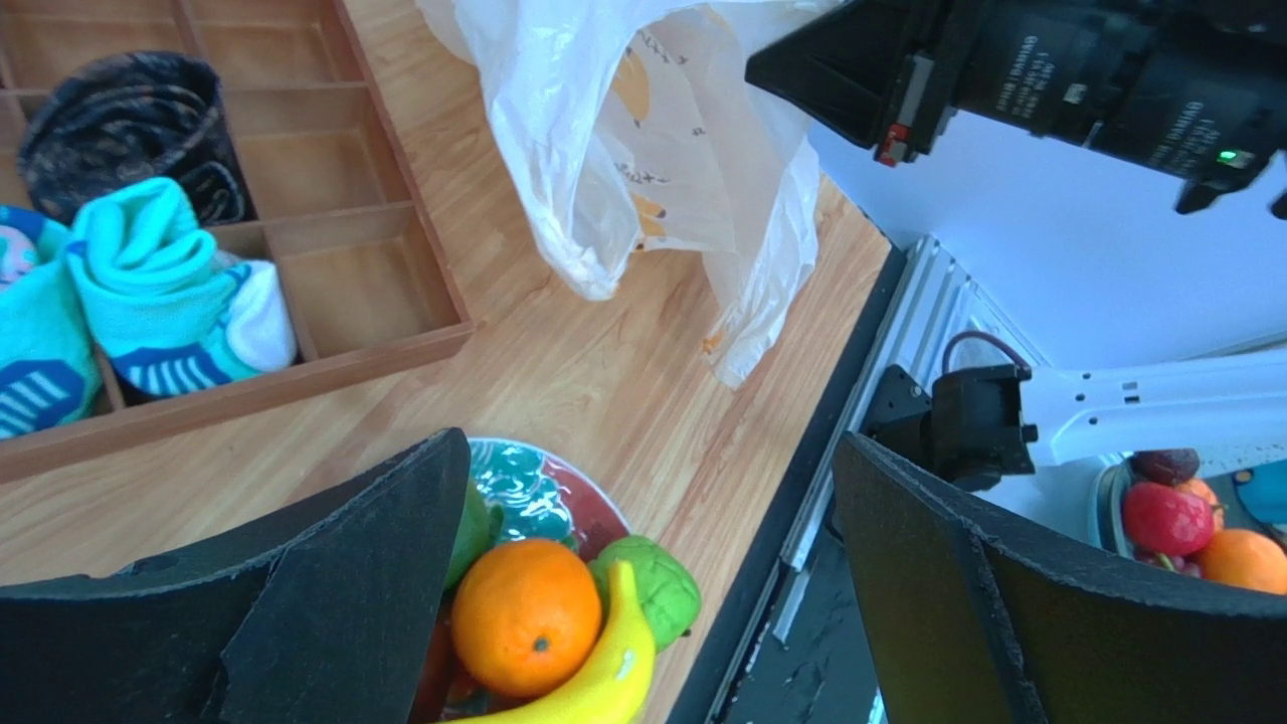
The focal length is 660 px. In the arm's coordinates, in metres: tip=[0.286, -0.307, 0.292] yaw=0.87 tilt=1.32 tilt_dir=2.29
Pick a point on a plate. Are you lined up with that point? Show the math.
Plate: at (582, 521)
Spot straight below the gripper: (417, 567)
Gap right in the picture ≈ 0.095 m
Gap up in the picture ≈ 0.033 m
Picture right, in the arm's axes = (cos(yaw), sin(yaw)) = (cos(0.87), sin(0.87)) = (0.645, 0.764)
Picture up, in the arm's axes = (-sin(yaw), cos(yaw)) = (-0.764, 0.645)
Move = gap right × picture right + gap up × picture up = 0.095 × (0.645, 0.764) + 0.033 × (-0.764, 0.645) = (0.036, 0.094) m
New position = tip + move = (0.286, -0.307) + (0.036, 0.094) = (0.322, -0.213) m
Length of the move = √(0.036² + 0.094²) = 0.101 m
Lined up (within 0.02 m)? 0.101 ≥ 0.02, so no
